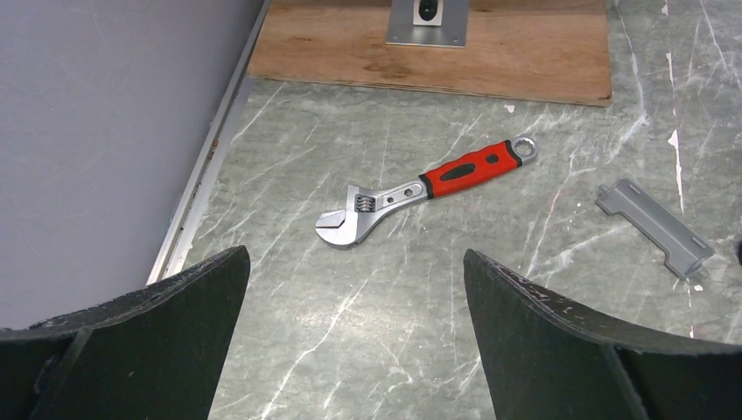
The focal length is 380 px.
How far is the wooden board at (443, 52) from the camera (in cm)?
47.2
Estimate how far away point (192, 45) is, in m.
0.448
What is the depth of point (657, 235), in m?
0.368
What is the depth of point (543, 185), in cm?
40.5
